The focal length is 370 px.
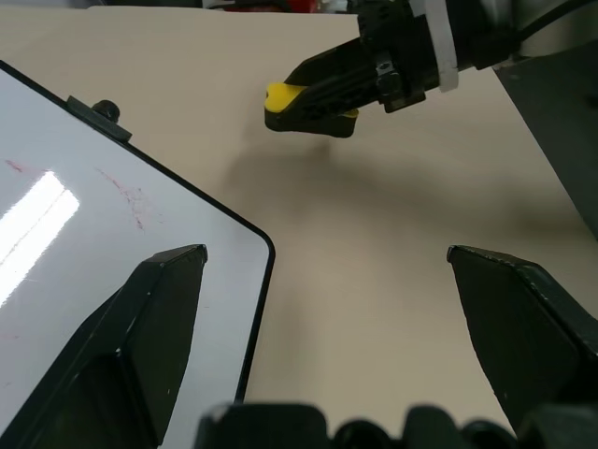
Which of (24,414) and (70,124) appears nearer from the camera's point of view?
(24,414)

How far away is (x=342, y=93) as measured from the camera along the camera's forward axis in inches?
8.70

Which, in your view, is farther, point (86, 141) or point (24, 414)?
point (86, 141)

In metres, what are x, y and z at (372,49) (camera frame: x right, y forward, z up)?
(0.041, 0.207, 0.100)

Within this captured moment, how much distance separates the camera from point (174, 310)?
7.7 cm

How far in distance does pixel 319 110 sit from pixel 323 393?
163 mm

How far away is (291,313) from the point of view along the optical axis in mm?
199

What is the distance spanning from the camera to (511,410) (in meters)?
0.074

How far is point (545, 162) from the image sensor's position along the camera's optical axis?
30.8 cm

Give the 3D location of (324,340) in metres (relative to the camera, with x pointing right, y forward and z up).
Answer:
(0.013, 0.190, -0.059)

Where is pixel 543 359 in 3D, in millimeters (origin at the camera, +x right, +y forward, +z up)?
(44, 66, -24)

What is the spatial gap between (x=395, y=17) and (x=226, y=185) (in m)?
0.149

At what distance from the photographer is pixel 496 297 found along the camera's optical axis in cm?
8.0

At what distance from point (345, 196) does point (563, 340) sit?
0.676 ft

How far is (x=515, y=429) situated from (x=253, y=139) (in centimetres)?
26.4

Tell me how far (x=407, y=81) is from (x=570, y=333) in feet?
0.589

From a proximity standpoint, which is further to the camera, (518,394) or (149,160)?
(149,160)

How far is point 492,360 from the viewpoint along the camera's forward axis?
0.264 feet

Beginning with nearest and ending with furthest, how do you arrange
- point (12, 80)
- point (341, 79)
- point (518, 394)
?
point (518, 394) < point (12, 80) < point (341, 79)

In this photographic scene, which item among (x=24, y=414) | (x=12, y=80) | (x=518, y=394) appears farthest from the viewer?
(x=12, y=80)

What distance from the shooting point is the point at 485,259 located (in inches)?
3.32

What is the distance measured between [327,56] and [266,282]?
0.515ft

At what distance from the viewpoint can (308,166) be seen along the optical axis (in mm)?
282
